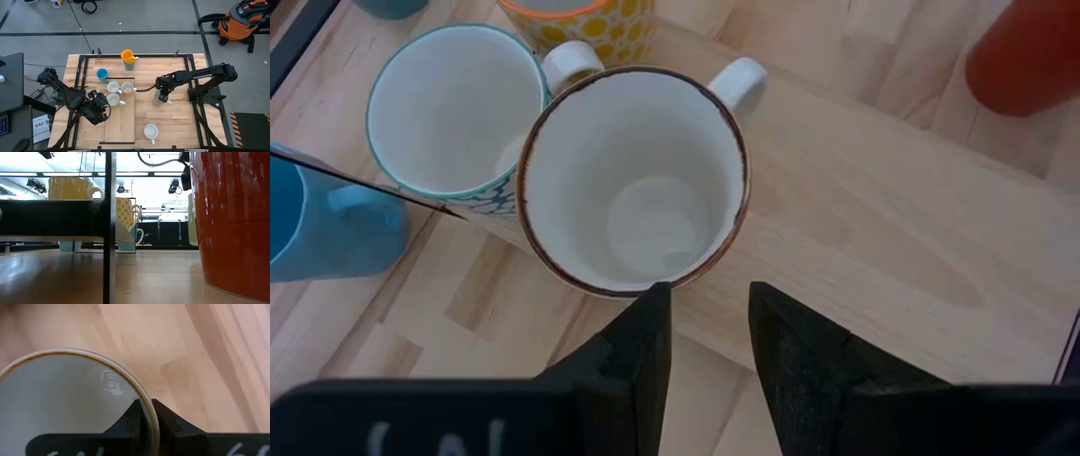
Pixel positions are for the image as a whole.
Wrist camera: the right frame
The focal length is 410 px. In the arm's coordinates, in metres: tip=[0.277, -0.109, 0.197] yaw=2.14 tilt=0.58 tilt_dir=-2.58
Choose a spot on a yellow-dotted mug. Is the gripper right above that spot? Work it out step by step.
Yellow-dotted mug: pixel (580, 19)
Where the gripper would land: (693, 318)
Error right in the picture: about -0.056 m
Error up in the picture: about 0.133 m
Picture right, in the arm's axes = (cos(yaw), sin(yaw)) = (cos(2.14), sin(2.14)) = (-0.539, 0.842)
Picture up, in the arm's axes = (-sin(yaw), cos(yaw)) = (-0.842, -0.539)
Move = error right * picture right + error up * picture up = -0.056 * (-0.539, 0.842) + 0.133 * (-0.842, -0.539) = (-0.082, -0.119) m
New position = tip + move = (0.277, -0.109) + (-0.082, -0.119) = (0.195, -0.228) m
Distance to move = sqrt((-0.082)^2 + (-0.119)^2) = 0.145 m
Lined up (within 0.02 m)? 0.145 >= 0.02, so no
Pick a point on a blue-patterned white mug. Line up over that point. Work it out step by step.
Blue-patterned white mug: pixel (453, 115)
Where the gripper would land: (693, 318)
Error right in the picture: about -0.135 m
Error up in the picture: about 0.109 m
Picture right, in the arm's axes = (cos(yaw), sin(yaw)) = (cos(2.14), sin(2.14)) = (-0.539, 0.842)
Picture up, in the arm's axes = (-sin(yaw), cos(yaw)) = (-0.842, -0.539)
Move = error right * picture right + error up * picture up = -0.135 * (-0.539, 0.842) + 0.109 * (-0.842, -0.539) = (-0.019, -0.172) m
New position = tip + move = (0.277, -0.109) + (-0.019, -0.172) = (0.258, -0.281) m
Distance to move = sqrt((-0.019)^2 + (-0.172)^2) = 0.173 m
Lined up before the move (within 0.02 m)? 0.173 >= 0.02, so no
